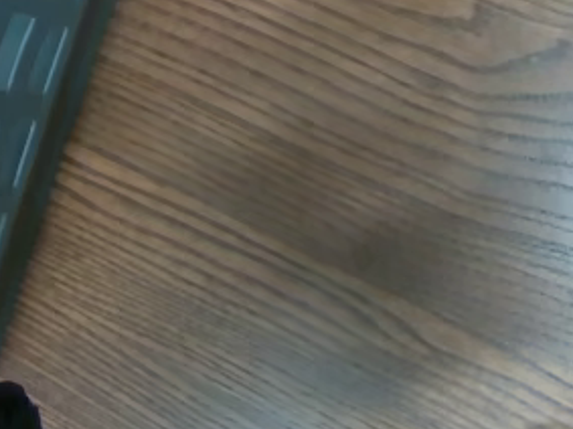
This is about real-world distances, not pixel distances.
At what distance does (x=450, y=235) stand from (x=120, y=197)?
14.4cm

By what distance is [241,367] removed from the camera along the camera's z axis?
29.2 cm

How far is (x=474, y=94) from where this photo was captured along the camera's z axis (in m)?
0.257

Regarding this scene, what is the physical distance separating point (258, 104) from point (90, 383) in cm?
14.6

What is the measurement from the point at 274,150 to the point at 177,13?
0.072m

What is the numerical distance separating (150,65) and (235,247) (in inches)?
3.39

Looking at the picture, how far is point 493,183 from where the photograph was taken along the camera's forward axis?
0.258 m

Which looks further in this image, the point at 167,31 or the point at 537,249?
the point at 167,31

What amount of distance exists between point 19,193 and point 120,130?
4.9 centimetres

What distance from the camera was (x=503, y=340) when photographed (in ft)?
0.861

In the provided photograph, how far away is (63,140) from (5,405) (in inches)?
8.68

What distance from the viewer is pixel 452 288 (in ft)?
0.873

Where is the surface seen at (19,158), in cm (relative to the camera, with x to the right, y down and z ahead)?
(-9.8, -2.1, 26.1)

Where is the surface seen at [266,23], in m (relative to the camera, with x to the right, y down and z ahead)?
(-0.008, -0.080, 0.277)

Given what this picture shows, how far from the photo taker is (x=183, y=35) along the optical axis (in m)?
0.286

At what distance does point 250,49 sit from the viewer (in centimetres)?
27.9

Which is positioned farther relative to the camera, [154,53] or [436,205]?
[154,53]

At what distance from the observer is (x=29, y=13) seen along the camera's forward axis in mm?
227

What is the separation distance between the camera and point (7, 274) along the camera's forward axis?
301 mm

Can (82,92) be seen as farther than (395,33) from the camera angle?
Yes

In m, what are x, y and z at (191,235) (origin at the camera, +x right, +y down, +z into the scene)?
(-0.040, 0.009, 0.293)
